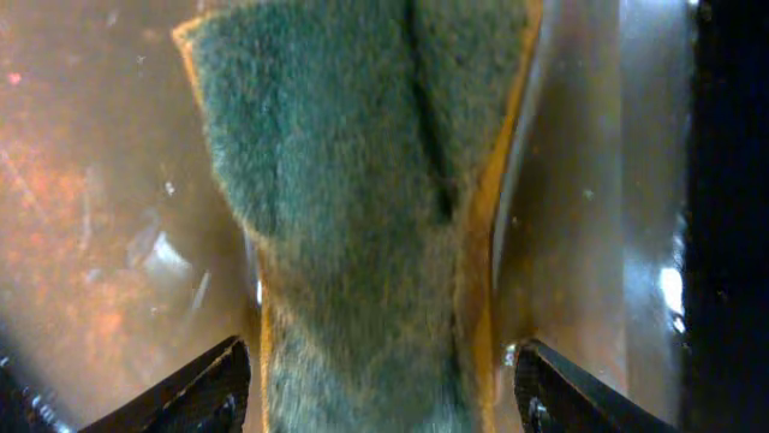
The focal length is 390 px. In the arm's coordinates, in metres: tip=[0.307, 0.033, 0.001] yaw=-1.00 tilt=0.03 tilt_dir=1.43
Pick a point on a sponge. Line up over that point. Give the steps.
Sponge: at (351, 89)
Spot straight below the gripper: (380, 358)
Error right in the picture ~ -0.006 m
Error up in the picture ~ 0.062 m
Picture right, in the arm's axes = (cos(yaw), sin(yaw)) = (cos(-1.00), sin(-1.00)) = (0.540, -0.841)
Picture up, in the arm's axes = (-sin(yaw), cos(yaw)) = (0.841, 0.540)
Move = error right * picture right + error up * picture up = -0.006 * (0.540, -0.841) + 0.062 * (0.841, 0.540) = (0.049, 0.039) m
Target = tip + move = (0.307, 0.033) + (0.049, 0.039) = (0.356, 0.072) m
Length of the move = sqrt(0.049**2 + 0.039**2) = 0.063 m
Lined up before moving (within 0.02 m)? 0.063 >= 0.02, so no
